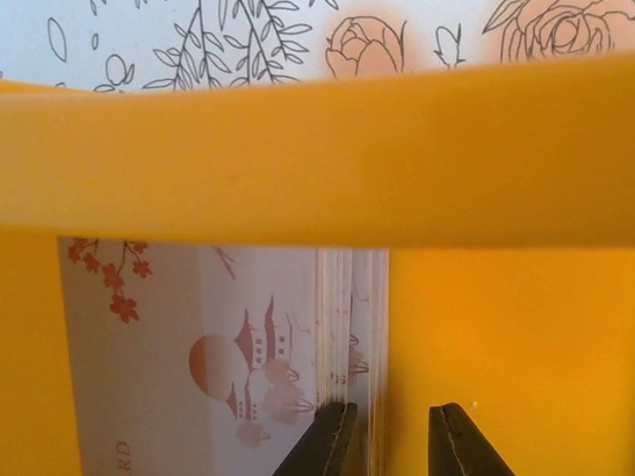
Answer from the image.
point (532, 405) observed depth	10.0 centimetres
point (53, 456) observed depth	10.1 centimetres
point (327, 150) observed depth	3.8 centimetres
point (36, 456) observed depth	9.8 centimetres
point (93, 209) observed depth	4.4 centimetres
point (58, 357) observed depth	10.0 centimetres
